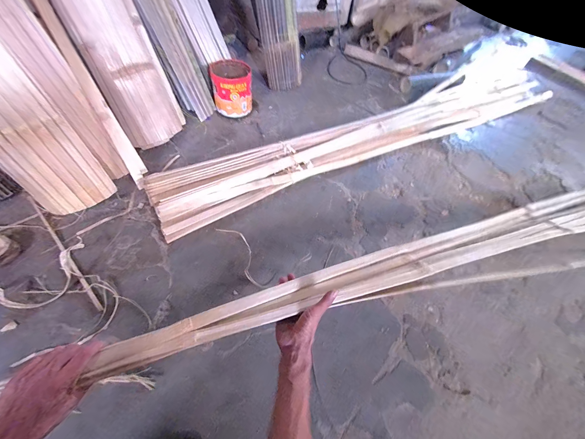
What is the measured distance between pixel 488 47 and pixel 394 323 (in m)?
1.894

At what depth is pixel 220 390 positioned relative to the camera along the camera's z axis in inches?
20.85

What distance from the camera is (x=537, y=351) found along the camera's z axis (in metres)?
0.635

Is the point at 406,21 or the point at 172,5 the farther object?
the point at 406,21

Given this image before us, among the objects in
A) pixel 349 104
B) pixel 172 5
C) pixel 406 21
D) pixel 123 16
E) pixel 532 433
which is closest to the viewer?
pixel 532 433

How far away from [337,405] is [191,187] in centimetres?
66.2

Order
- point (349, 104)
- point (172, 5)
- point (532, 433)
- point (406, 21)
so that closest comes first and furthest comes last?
point (532, 433), point (172, 5), point (349, 104), point (406, 21)

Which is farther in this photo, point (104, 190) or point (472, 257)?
point (104, 190)

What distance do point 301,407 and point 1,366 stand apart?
2.119ft

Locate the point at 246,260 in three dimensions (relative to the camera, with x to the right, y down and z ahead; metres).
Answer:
(-0.125, 0.113, 0.677)

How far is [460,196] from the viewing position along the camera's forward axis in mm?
908

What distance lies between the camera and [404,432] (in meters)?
0.514

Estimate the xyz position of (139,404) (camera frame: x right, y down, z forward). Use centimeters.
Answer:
(-30.8, 37.1, 49.9)

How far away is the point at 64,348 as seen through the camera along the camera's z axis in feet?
1.249

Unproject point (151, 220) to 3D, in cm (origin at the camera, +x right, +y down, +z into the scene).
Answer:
(-41.9, 0.3, 73.8)

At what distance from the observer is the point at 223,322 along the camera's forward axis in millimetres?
441

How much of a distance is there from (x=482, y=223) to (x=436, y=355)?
0.380 metres

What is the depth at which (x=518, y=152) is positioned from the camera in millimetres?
1076

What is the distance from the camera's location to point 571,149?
1.125 metres

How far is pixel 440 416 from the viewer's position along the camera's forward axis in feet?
1.760

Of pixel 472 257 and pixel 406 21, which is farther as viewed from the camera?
pixel 406 21

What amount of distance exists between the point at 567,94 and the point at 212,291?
2.156 metres

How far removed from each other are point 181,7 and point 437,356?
1.356 meters
